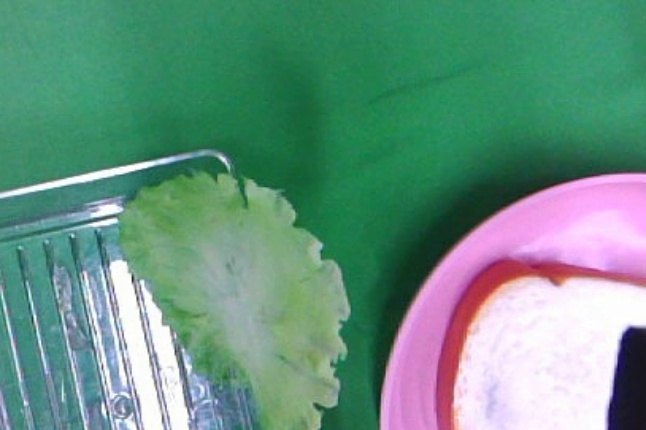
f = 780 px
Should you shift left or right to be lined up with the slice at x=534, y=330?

right

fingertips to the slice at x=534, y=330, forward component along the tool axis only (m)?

0.176

